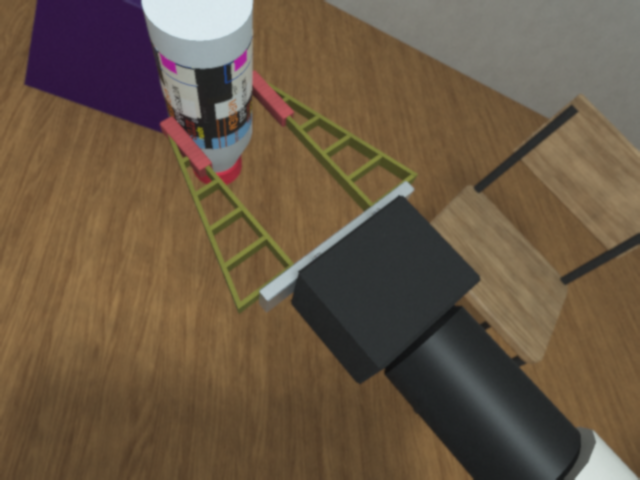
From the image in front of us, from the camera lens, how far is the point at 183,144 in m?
0.238

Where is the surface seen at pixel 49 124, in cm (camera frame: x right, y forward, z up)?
(-77.0, 144.4, 32.9)

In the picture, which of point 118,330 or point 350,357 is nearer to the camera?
point 350,357

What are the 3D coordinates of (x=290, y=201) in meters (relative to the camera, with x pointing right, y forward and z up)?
(-0.104, 1.792, 0.136)

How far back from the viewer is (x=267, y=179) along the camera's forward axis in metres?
1.792

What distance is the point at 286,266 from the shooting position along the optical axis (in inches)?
8.87

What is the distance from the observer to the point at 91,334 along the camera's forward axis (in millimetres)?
1190

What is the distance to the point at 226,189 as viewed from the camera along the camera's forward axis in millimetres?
232

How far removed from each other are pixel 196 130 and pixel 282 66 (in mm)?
2121

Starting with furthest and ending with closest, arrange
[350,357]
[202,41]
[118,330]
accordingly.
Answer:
[118,330]
[350,357]
[202,41]

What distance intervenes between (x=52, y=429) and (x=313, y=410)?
2.092 feet

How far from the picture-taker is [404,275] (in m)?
0.207

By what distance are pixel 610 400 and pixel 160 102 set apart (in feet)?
6.994

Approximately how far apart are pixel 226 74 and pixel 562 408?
83.64 inches

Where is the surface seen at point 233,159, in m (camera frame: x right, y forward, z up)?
(-0.047, 0.278, 0.044)

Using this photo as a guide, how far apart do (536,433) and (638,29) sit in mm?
3787

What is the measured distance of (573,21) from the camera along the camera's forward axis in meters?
3.069

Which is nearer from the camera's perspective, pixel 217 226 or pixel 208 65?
pixel 208 65

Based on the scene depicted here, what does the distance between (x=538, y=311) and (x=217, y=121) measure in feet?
4.377

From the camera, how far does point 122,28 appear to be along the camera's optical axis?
1347mm

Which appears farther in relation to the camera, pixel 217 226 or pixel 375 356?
pixel 217 226

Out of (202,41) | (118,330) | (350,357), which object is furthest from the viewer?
(118,330)

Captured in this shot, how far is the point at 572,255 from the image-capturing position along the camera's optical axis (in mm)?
2709
